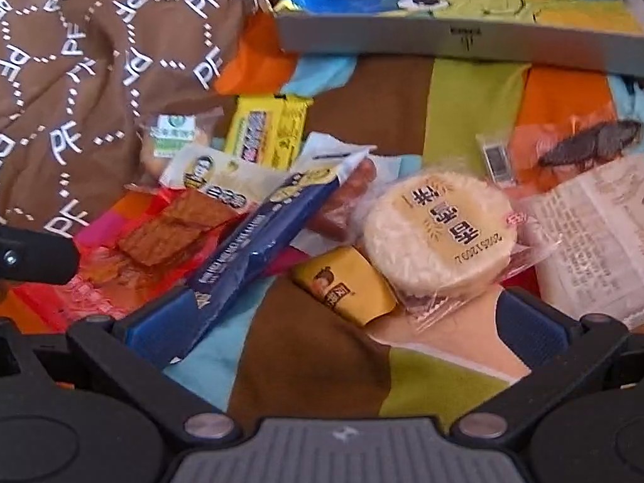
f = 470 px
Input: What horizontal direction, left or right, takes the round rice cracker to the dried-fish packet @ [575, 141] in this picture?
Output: right
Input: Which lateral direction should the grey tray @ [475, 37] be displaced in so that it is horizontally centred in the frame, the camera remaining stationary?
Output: left
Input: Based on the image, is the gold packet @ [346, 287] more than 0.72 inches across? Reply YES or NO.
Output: YES
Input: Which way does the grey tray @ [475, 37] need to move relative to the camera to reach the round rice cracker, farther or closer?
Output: closer
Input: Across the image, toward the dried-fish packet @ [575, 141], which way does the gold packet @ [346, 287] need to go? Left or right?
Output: right
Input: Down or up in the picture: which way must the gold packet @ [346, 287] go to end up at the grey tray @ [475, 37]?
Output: up
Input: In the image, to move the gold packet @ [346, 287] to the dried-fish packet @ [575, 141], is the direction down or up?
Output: up
